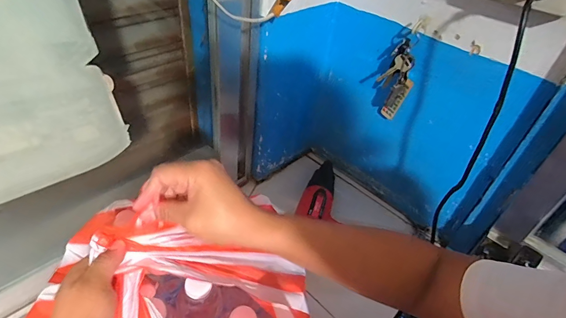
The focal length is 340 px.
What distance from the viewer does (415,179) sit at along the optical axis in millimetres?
725

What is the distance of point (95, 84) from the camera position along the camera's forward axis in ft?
1.47

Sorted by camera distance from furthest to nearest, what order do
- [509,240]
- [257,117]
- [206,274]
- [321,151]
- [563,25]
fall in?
[321,151], [257,117], [509,240], [563,25], [206,274]

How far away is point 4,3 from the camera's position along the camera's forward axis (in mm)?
339

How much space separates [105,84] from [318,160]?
0.56 m

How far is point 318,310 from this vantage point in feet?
1.97

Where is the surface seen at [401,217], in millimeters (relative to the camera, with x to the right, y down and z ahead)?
(272, 134, 777)

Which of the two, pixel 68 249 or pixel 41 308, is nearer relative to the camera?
pixel 41 308

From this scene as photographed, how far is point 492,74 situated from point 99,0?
70.9 cm

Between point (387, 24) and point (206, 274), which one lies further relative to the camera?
point (387, 24)

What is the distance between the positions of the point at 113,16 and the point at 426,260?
701mm

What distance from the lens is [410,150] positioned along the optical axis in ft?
2.27

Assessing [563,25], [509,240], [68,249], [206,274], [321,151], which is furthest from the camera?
[321,151]

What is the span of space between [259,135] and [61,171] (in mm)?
374

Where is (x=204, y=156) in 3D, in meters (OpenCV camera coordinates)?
(-0.203, -0.007, 0.876)

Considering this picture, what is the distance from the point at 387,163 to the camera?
0.76 meters

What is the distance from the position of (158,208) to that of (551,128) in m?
0.54

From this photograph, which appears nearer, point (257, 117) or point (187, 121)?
point (257, 117)

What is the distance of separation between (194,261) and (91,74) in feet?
0.92

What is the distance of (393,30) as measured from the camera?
620 millimetres

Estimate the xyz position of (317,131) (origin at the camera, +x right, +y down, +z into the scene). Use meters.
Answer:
(0.085, -0.067, 0.842)

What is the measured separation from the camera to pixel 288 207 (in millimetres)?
809

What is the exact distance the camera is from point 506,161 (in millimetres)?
576
